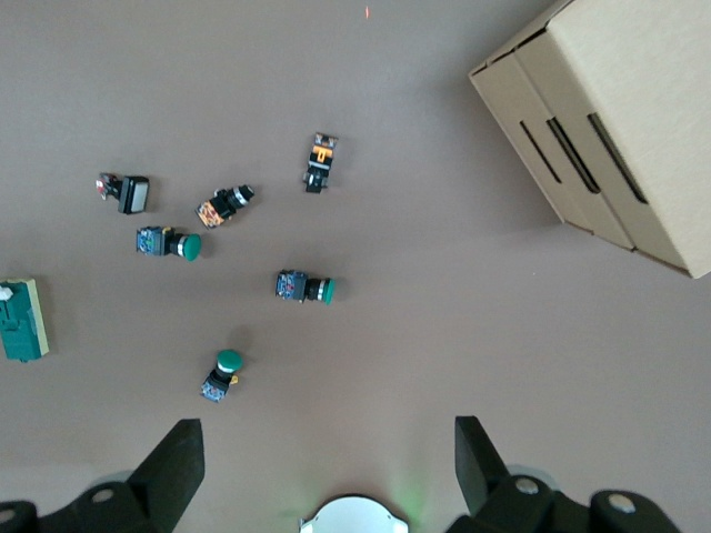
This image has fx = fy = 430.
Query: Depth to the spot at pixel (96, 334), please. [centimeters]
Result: 65.8 cm
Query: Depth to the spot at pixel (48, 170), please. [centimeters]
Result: 58.6 cm
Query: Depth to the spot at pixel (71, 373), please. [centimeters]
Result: 67.8 cm
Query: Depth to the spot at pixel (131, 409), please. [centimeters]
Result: 69.6 cm
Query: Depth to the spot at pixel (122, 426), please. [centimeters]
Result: 70.7 cm
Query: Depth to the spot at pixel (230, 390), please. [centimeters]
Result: 68.3 cm
